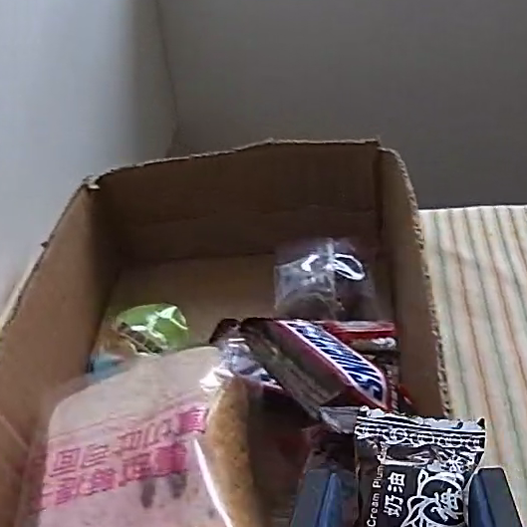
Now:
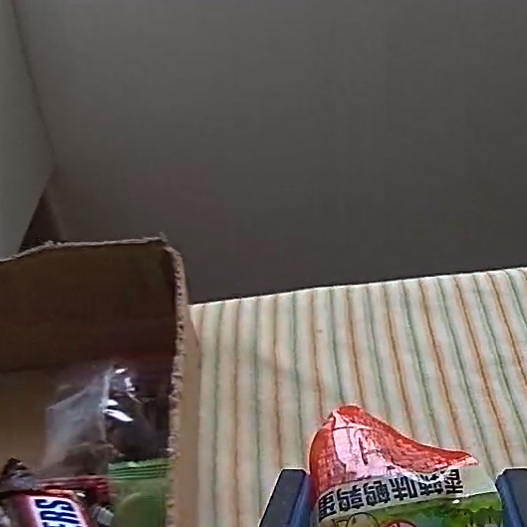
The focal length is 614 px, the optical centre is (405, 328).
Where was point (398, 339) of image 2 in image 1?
out of view
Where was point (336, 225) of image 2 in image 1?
[440, 194]
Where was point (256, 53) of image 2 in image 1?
[379, 28]
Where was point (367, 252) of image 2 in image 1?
hidden
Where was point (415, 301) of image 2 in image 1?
out of view
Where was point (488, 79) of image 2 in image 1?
out of view
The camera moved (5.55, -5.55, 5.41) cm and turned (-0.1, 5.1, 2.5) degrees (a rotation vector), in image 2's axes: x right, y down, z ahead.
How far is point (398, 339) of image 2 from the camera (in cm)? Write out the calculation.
Same point in image 1: out of view, so can't triangulate
Depth by eye ≈ 28.8 cm
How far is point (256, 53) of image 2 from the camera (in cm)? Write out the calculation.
Same point in image 1: (379, 28)
Lens distortion: too large to triangulate
Depth by eye ≈ 60.1 cm
